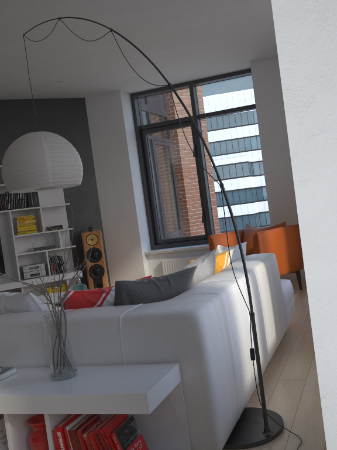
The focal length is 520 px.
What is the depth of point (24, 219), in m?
7.175
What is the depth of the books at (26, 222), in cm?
718.8
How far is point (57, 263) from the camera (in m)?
7.289
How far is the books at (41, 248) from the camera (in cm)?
726.0
